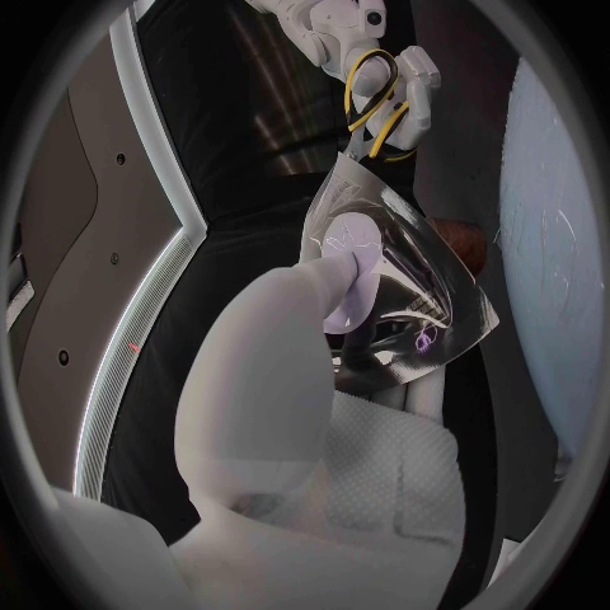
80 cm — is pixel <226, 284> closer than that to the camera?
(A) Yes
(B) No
B
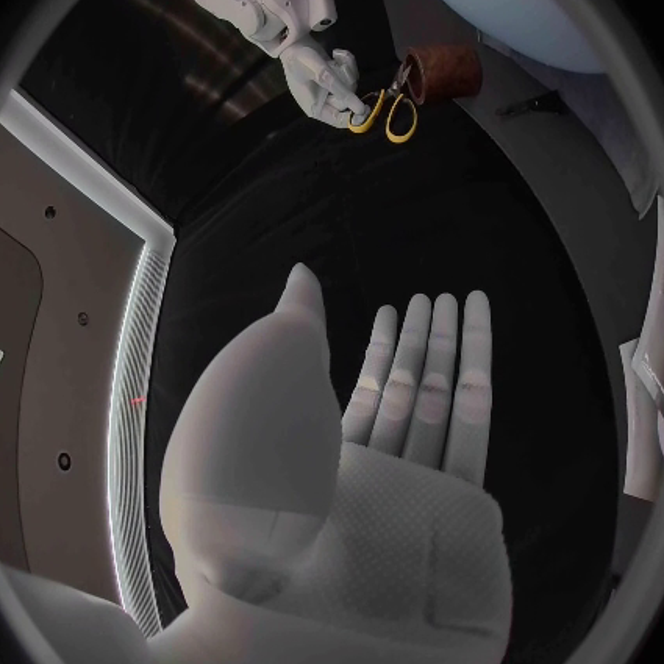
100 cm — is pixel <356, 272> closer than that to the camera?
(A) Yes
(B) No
A
